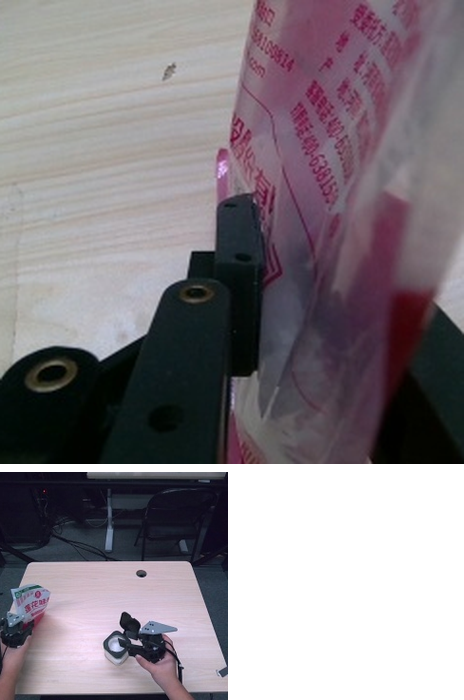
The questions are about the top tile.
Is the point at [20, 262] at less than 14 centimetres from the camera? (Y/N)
N

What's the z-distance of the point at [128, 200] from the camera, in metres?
0.189 metres

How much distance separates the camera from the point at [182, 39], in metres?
0.254 metres

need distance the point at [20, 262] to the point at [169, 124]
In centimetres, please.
9.5 centimetres

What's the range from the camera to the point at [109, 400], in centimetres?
6.5 centimetres

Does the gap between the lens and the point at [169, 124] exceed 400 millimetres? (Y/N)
N

